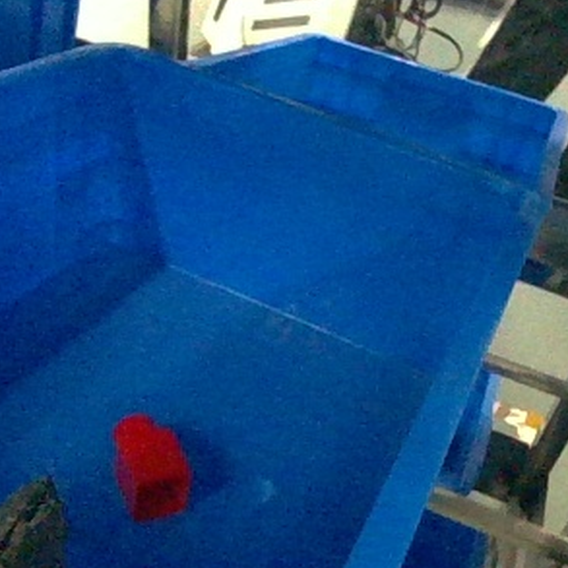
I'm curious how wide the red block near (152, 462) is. Roughly 3.9 cm.
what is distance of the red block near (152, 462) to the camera Estimated at 42.2 cm.
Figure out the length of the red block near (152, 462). Around 6.1 cm, longest side.
